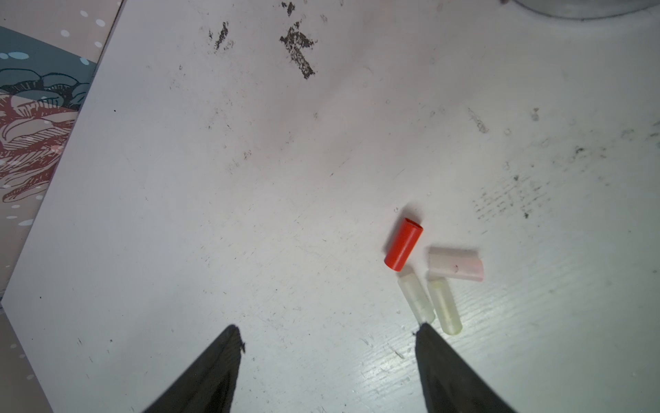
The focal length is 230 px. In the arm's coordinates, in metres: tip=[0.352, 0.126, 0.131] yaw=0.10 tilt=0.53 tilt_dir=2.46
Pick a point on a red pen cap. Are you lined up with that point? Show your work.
Red pen cap: at (403, 249)
Going straight down, the gripper lands at: (379, 250)
Offset right in the picture ≈ 0.021 m
Offset up in the picture ≈ 0.007 m
Picture right, in the arm's axes = (cos(yaw), sin(yaw)) = (cos(0.10), sin(0.10)) = (0.995, 0.100)
Picture up, in the arm's axes = (-sin(yaw), cos(yaw)) = (-0.100, 0.995)
Move = offset right × picture right + offset up × picture up = 0.021 × (0.995, 0.100) + 0.007 × (-0.100, 0.995) = (0.020, 0.009) m
Goal = tip + move = (0.352, 0.126) + (0.020, 0.009) = (0.372, 0.135) m
Length of the move = √(0.020² + 0.009²) = 0.022 m
Lined up (within 0.02 m)? 0.022 ≥ 0.02, so no
